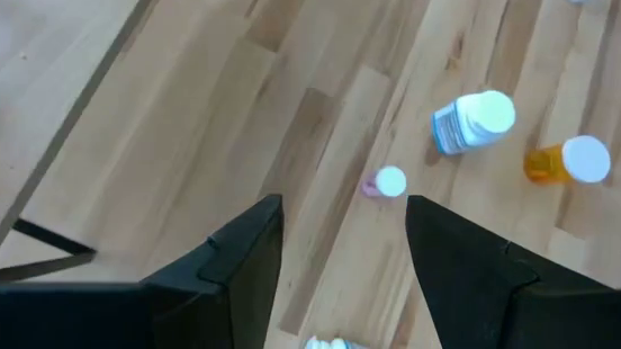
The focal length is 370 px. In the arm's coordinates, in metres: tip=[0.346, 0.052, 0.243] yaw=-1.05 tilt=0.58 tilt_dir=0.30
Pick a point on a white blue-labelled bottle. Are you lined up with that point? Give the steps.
White blue-labelled bottle: pixel (471, 123)
Spot straight below the gripper: (293, 225)
Error right in the picture ≈ 0.153 m
Error up in the picture ≈ 0.090 m
Picture right, in the arm's axes = (cos(yaw), sin(yaw)) = (cos(-1.05), sin(-1.05)) = (0.498, -0.867)
Picture up, in the arm's axes = (-sin(yaw), cos(yaw)) = (0.867, 0.498)
Move = error right * picture right + error up * picture up = 0.153 * (0.498, -0.867) + 0.090 * (0.867, 0.498) = (0.154, -0.088) m
New position = tip + move = (0.346, 0.052) + (0.154, -0.088) = (0.500, -0.036) m
Distance to move = sqrt(0.154^2 + (-0.088)^2) = 0.177 m
Lined up (within 0.02 m)? 0.177 >= 0.02, so no
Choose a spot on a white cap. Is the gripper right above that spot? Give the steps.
White cap: pixel (587, 158)
Spot straight below the gripper: (293, 225)
Error right in the picture ≈ 0.275 m
Error up in the picture ≈ 0.063 m
Picture right, in the arm's axes = (cos(yaw), sin(yaw)) = (cos(-1.05), sin(-1.05)) = (0.498, -0.867)
Picture up, in the arm's axes = (-sin(yaw), cos(yaw)) = (0.867, 0.498)
Move = error right * picture right + error up * picture up = 0.275 * (0.498, -0.867) + 0.063 * (0.867, 0.498) = (0.192, -0.207) m
New position = tip + move = (0.346, 0.052) + (0.192, -0.207) = (0.538, -0.155) m
Distance to move = sqrt(0.192^2 + (-0.207)^2) = 0.282 m
Lined up (within 0.02 m)? 0.282 >= 0.02, so no
